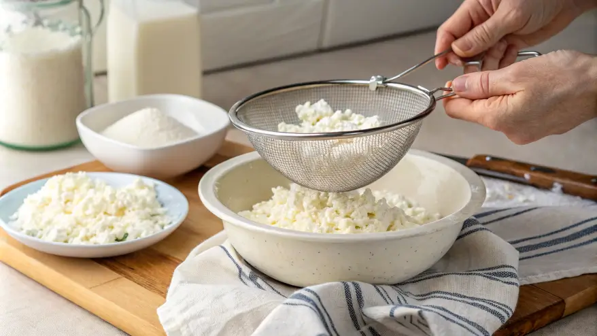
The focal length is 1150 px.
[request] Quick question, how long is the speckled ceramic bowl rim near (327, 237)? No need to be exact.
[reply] 237mm
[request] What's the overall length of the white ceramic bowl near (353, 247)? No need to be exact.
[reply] 216mm
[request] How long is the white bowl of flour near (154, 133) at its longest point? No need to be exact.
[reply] 158mm
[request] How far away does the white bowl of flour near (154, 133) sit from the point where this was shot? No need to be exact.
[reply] 1238mm
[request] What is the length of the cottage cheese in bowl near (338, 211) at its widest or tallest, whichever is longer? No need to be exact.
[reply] 171mm
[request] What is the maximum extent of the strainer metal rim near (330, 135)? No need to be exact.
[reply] 174mm
